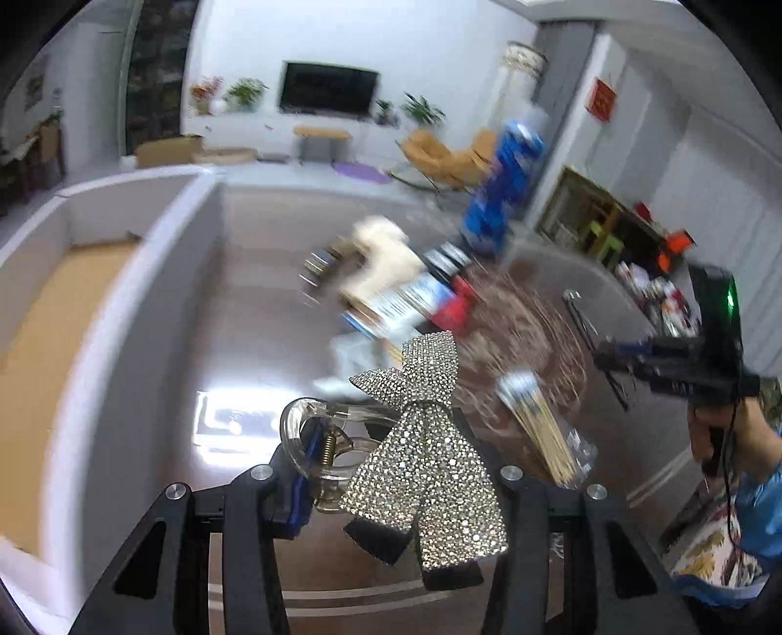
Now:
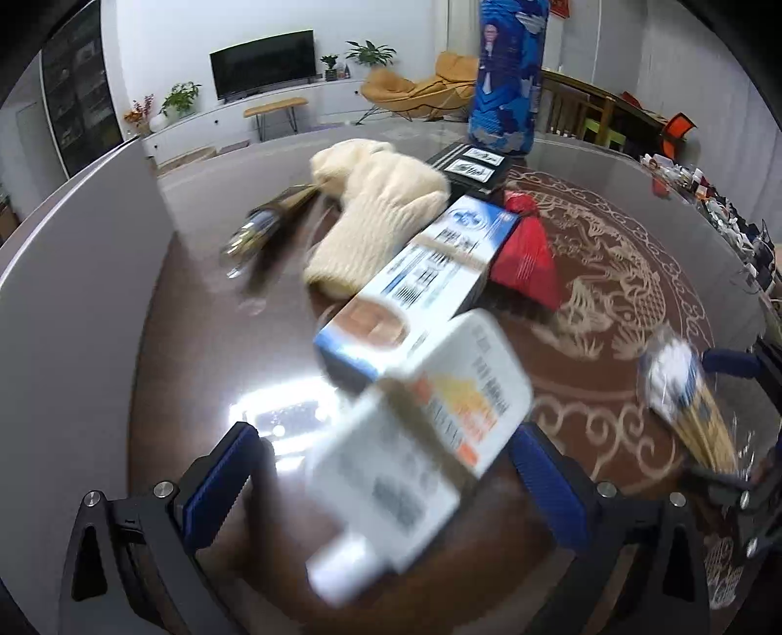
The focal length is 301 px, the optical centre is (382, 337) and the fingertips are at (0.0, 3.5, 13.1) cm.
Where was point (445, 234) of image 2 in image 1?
[411, 291]
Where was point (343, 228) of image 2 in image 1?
[366, 275]
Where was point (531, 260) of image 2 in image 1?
[450, 315]
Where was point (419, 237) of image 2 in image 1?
[398, 288]
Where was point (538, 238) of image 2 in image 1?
[460, 306]
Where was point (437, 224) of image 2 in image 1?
[409, 284]
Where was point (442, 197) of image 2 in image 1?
[416, 272]
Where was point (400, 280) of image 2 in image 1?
[384, 305]
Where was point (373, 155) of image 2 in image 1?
[390, 238]
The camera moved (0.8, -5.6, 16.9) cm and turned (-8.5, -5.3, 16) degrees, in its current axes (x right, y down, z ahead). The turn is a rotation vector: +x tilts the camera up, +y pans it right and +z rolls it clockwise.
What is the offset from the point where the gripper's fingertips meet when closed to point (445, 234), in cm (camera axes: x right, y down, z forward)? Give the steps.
Same point in image 1: (411, 291)
Lens distortion: too large to triangulate
Depth ≈ 15.5 cm
Right of the camera ≈ 3.4 cm
Down from the camera ≈ -5.7 cm
From the fingertips = (right, down, depth) - fingertips = (3.4, -5.7, 15.5) - (0.0, 3.5, 13.1) = (3.4, -9.2, 2.4) cm
Between the fingers? no
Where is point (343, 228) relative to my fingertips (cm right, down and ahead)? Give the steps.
Same point in image 1: (366, 275)
Lens distortion: too large to triangulate
Depth ≈ 15.1 cm
Right of the camera ≈ -2.1 cm
Down from the camera ≈ -5.8 cm
From the fingertips = (right, down, depth) - fingertips = (-2.1, -5.8, 15.1) - (0.0, 3.5, 13.1) = (-2.1, -9.3, 2.0) cm
Between the fingers? no
